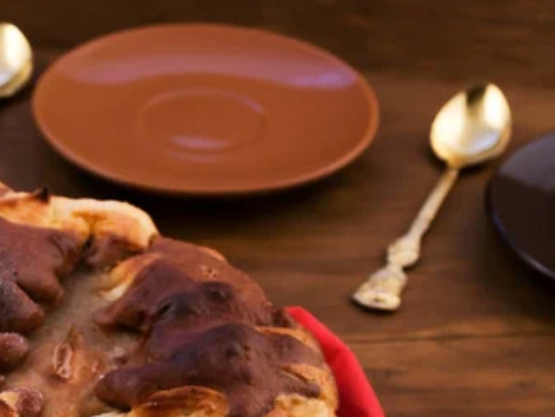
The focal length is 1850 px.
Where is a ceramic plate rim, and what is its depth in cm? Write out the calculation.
Pixel: (211, 191)
Endpoints: (32, 108), (378, 125)
Size in pixels = sqrt((378 - 32)^2 + (125 - 108)^2) = 346 px
Physical size: about 14.4 cm
Distance = focal length * physical size / size in pixels = 1850 * 14.4 / 346 = 77.0 cm
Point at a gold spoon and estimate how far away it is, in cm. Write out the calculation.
Pixel: (459, 150)
Endpoints: (371, 308), (496, 85)
Size in pixels = sqrt((496 - 371)^2 + (308 - 85)^2) = 256 px
Physical size: about 11.3 cm
Distance = focal length * physical size / size in pixels = 1850 * 11.3 / 256 = 81.7 cm
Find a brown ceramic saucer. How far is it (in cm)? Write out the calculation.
Pixel: (206, 108)
Endpoints: (34, 102), (376, 115)
Size in pixels = sqrt((376 - 34)^2 + (115 - 102)^2) = 342 px
Physical size: about 15.0 cm
Distance = focal length * physical size / size in pixels = 1850 * 15.0 / 342 = 81.1 cm
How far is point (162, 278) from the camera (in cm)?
60.7
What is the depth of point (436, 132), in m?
0.82
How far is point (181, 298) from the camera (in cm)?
59.8
